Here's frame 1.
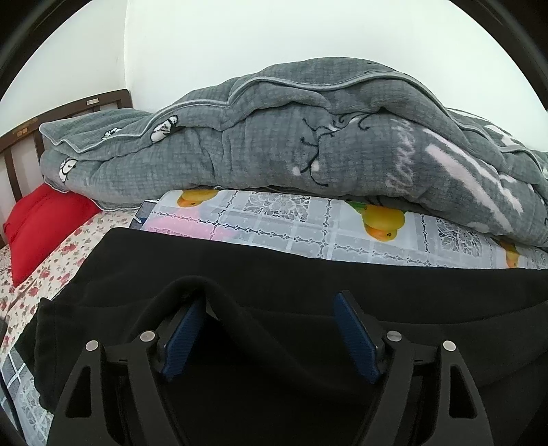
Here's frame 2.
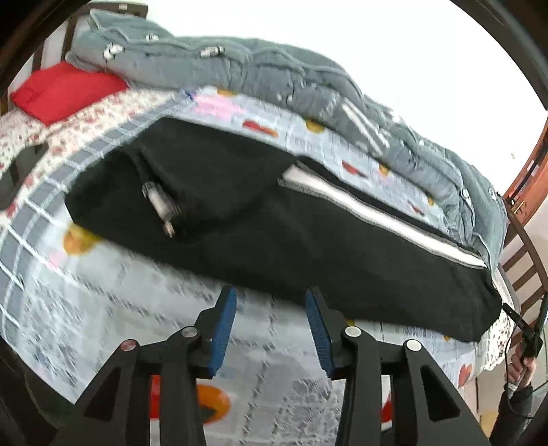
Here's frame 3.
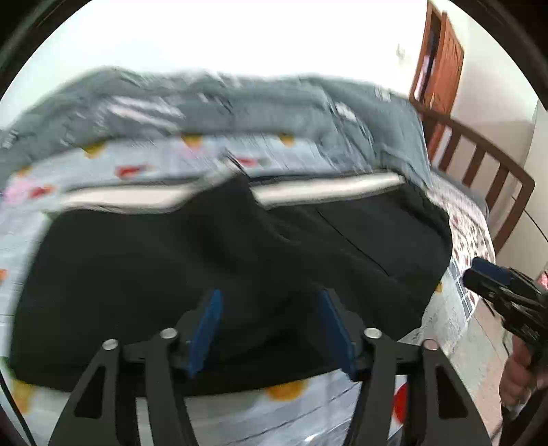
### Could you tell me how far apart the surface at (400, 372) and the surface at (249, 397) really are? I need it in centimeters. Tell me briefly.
10.0 centimeters or so.

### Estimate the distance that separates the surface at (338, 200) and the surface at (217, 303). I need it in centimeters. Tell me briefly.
Around 26.2 centimeters.

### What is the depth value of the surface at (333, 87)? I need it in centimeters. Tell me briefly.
Approximately 58.9 centimeters.

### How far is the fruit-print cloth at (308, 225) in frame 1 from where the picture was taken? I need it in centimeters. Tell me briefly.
Depth: 22.6 centimeters.

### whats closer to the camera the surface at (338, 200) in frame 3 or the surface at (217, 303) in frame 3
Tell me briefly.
The surface at (217, 303) in frame 3 is closer to the camera.

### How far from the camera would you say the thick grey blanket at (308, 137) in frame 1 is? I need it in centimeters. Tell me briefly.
It's about 24.5 centimeters away.

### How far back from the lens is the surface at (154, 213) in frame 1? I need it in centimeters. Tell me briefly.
Its depth is about 26.9 centimeters.

